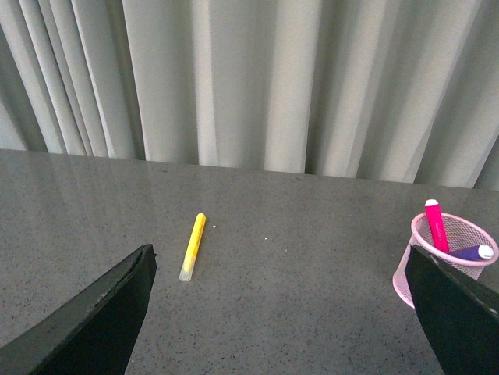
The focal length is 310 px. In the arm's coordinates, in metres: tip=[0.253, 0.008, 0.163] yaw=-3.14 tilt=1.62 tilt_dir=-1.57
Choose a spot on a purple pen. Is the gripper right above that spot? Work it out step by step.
Purple pen: at (479, 251)
Where the gripper would land: below the image
Gap right in the image: about 0.242 m
Gap up in the image: about 0.186 m
Image right, in the arm's axes = (cos(yaw), sin(yaw)) = (cos(-3.14), sin(-3.14)) = (-1.000, -0.002)
Image up, in the arm's axes = (-sin(yaw), cos(yaw)) = (0.002, -1.000)
Move = gap right * image right + gap up * image up = 0.242 * (-1.000, -0.002) + 0.186 * (0.002, -1.000) = (-0.242, -0.186) m
Target = tip + move = (0.253, 0.008) + (-0.242, -0.186) = (0.011, -0.178) m
Length of the move = sqrt((-0.242)^2 + (-0.186)^2) = 0.305 m
Lined up (within 0.02 m)? 0.305 >= 0.02, so no
